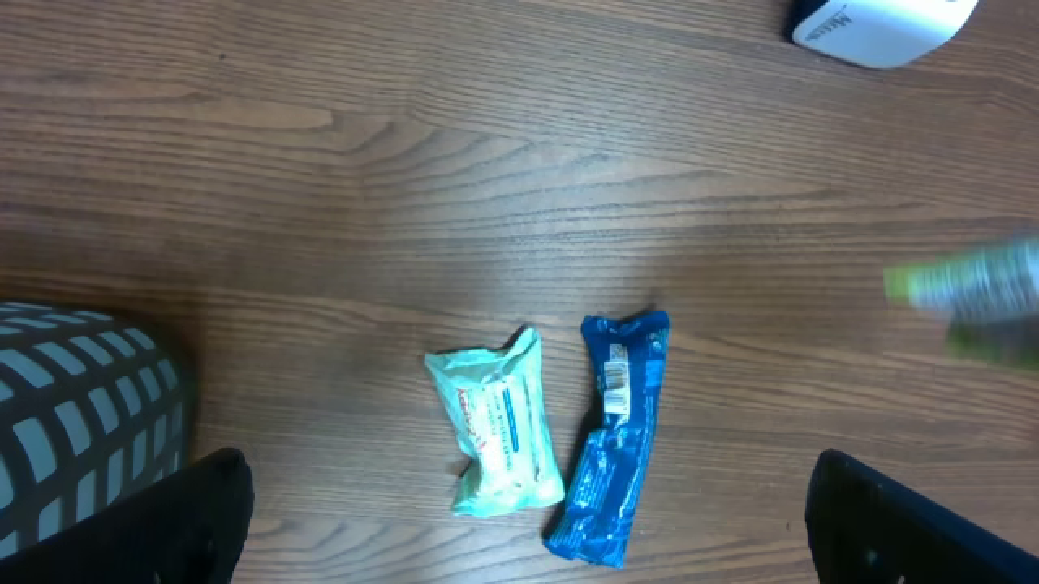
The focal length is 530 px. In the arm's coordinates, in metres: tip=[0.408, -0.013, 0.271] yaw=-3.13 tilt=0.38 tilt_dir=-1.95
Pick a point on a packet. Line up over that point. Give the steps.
Packet: at (489, 380)
Spot straight below the gripper: (460, 299)
Error right in the image ≈ 0.018 m
Error up in the image ≈ -0.050 m
Image right, in the arm's axes = (cos(yaw), sin(yaw)) = (cos(-3.13), sin(-3.13)) = (-1.000, -0.012)
Image up, in the arm's axes = (-sin(yaw), cos(yaw)) = (0.012, -1.000)
Move = error right × image right + error up × image up = 0.018 × (-1.000, -0.012) + (-0.050) × (0.012, -1.000) = (-0.019, 0.050) m
Goal = tip + move = (0.408, -0.013) + (-0.019, 0.050) = (0.389, 0.037) m
Length of the move = √((-0.019)² + 0.050²) = 0.053 m
Lined up before moving (within 0.02 m)? 0.053 ≥ 0.02, so no
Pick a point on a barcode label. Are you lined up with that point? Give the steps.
Barcode label: at (614, 367)
Spot straight below the gripper: (460, 299)
Error right in the image ≈ 0.104 m
Error up in the image ≈ -0.043 m
Image right, in the arm's axes = (cos(yaw), sin(yaw)) = (cos(-3.13), sin(-3.13)) = (-1.000, -0.012)
Image up, in the arm's axes = (-sin(yaw), cos(yaw)) = (0.012, -1.000)
Move = error right × image right + error up × image up = 0.104 × (-1.000, -0.012) + (-0.043) × (0.012, -1.000) = (-0.105, 0.042) m
Goal = tip + move = (0.408, -0.013) + (-0.105, 0.042) = (0.303, 0.029) m
Length of the move = √((-0.105)² + 0.042²) = 0.113 m
Lined up (within 0.02 m)? 0.113 ≥ 0.02, so no
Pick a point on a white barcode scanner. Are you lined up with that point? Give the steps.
White barcode scanner: at (879, 33)
Spot straight below the gripper: (460, 299)
Error right in the image ≈ 0.269 m
Error up in the image ≈ 0.180 m
Image right, in the arm's axes = (cos(yaw), sin(yaw)) = (cos(-3.13), sin(-3.13)) = (-1.000, -0.012)
Image up, in the arm's axes = (-sin(yaw), cos(yaw)) = (0.012, -1.000)
Move = error right × image right + error up × image up = 0.269 × (-1.000, -0.012) + 0.180 × (0.012, -1.000) = (-0.267, -0.183) m
Goal = tip + move = (0.408, -0.013) + (-0.267, -0.183) = (0.141, -0.196) m
Length of the move = √((-0.267)² + (-0.183)²) = 0.324 m
Lined up (within 0.02 m)? 0.324 ≥ 0.02, so no
